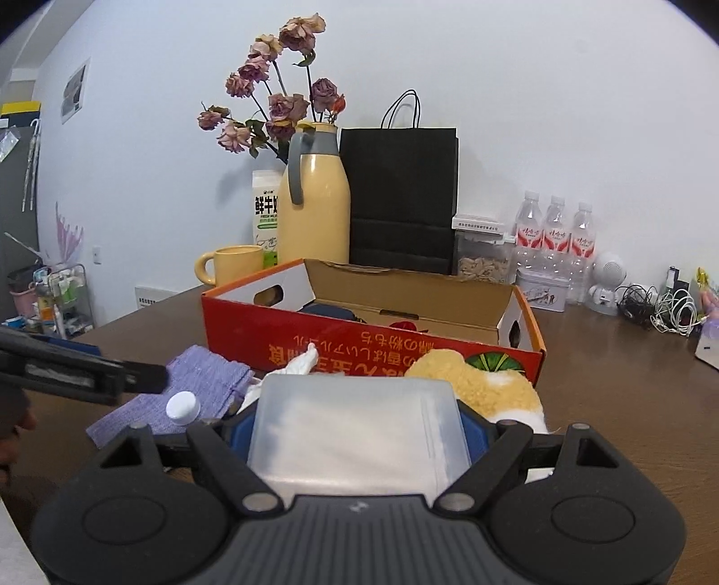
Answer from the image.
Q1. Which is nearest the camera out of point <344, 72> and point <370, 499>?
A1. point <370, 499>

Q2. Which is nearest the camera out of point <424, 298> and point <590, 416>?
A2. point <590, 416>

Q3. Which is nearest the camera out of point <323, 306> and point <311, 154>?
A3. point <323, 306>

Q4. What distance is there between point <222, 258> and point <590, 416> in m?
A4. 0.587 meters

